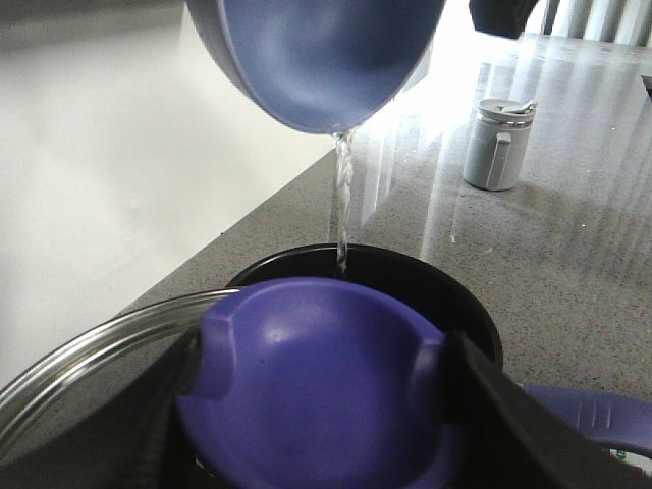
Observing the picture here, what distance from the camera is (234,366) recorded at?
0.109 m

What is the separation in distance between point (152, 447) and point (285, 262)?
27.8cm

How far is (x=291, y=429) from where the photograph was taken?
0.103 metres

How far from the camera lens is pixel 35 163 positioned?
376 mm

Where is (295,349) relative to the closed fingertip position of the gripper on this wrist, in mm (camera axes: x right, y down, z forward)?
(-7, -4, 1)

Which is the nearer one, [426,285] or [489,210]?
[426,285]

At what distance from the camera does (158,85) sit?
46.9 centimetres

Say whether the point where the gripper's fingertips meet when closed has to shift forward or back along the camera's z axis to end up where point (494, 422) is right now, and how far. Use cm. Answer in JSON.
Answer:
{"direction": "back", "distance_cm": 2.2}

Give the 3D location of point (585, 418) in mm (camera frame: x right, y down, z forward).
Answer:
(41, 31, 80)

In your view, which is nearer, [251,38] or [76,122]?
[251,38]

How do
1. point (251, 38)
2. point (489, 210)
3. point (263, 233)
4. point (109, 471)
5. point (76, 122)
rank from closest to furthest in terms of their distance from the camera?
point (109, 471)
point (251, 38)
point (76, 122)
point (263, 233)
point (489, 210)

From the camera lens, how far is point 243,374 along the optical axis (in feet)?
0.359

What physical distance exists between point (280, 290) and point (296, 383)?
0.90 inches

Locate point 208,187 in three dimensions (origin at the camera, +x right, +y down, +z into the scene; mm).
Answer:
(-138, -42, 585)

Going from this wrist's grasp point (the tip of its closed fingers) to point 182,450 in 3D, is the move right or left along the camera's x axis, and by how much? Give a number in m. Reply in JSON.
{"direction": "left", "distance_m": 0.026}

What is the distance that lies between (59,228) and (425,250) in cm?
41.2

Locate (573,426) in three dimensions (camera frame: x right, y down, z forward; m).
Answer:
(0.040, 0.033, 0.082)

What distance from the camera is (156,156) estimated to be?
0.490 meters

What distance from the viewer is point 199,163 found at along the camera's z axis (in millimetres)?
556

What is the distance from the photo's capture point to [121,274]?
490 mm

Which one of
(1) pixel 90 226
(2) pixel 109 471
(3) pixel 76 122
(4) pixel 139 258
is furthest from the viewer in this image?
(4) pixel 139 258

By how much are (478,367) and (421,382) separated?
0.043 feet

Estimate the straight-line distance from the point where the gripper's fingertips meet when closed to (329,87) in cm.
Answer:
19.6

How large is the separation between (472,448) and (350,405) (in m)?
0.026

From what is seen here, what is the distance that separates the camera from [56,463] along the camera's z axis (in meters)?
0.072

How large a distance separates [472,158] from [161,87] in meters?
0.504

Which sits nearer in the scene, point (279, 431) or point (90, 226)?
point (279, 431)
